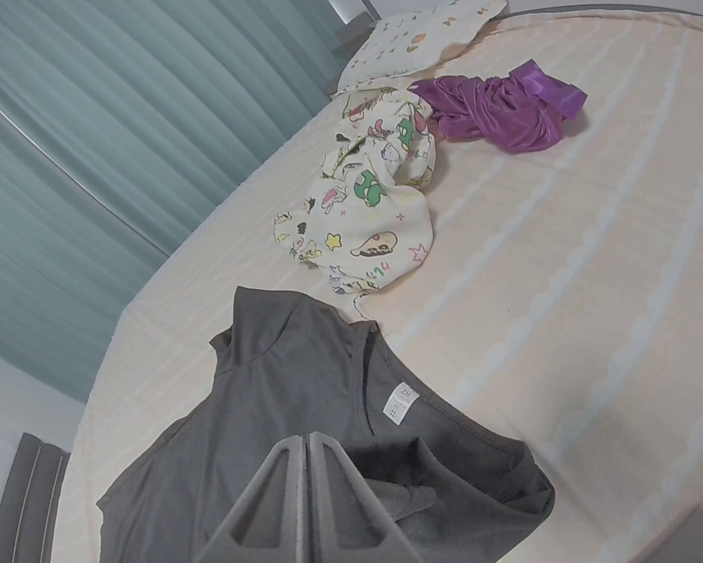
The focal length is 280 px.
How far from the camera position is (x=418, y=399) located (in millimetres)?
215

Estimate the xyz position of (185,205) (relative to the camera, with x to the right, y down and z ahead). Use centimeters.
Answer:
(-93.6, -45.1, 140.8)

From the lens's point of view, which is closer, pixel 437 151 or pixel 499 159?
pixel 499 159

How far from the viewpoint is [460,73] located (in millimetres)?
574

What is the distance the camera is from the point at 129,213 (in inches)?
49.92

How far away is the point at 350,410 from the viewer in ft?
0.777

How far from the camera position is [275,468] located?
0.068 m

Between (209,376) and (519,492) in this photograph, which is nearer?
(519,492)

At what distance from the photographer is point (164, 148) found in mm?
1219

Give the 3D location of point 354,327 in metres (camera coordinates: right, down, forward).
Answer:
(0.004, 0.044, 0.273)

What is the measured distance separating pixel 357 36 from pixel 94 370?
304.0 centimetres

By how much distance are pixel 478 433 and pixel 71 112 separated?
6.320ft

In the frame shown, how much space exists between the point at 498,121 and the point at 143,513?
2.360 feet

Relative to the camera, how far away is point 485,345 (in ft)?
0.719

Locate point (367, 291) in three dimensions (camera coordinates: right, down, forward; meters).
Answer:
(0.018, 0.011, 0.320)

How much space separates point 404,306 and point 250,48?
1.650m

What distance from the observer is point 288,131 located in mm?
1497

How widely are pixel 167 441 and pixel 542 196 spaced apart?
1.917ft

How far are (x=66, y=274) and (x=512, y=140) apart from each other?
2.217m

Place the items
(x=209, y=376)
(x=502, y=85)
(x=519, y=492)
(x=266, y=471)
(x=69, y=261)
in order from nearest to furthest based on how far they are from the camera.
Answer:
(x=266, y=471), (x=519, y=492), (x=502, y=85), (x=209, y=376), (x=69, y=261)

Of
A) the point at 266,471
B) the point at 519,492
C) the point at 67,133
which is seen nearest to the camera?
the point at 266,471

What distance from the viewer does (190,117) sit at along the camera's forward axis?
1.214 m

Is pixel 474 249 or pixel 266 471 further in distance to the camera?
pixel 474 249
